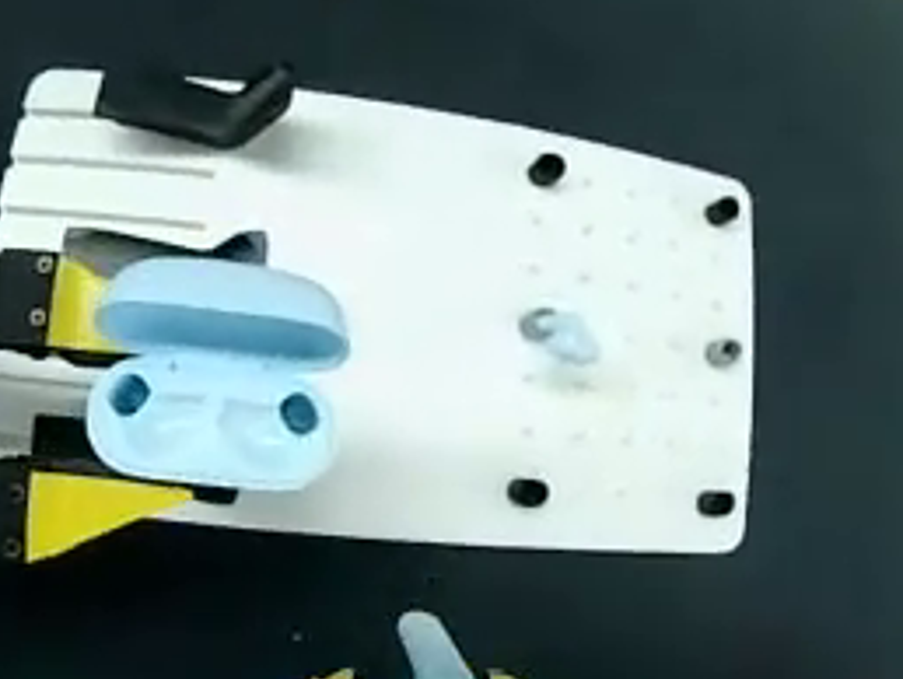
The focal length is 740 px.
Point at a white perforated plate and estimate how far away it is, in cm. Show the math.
Pixel: (414, 211)
Edge pixels: (352, 535), (394, 106)
Size in pixels = √((394 - 352)² + (535 - 106)²) = 431 px
Real size ≈ 15.7 cm
Depth = focal length × real size / size in pixels = 740 × 15.7 / 431 = 27.0 cm
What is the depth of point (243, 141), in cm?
23.7
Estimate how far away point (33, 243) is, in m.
0.230
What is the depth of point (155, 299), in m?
0.122
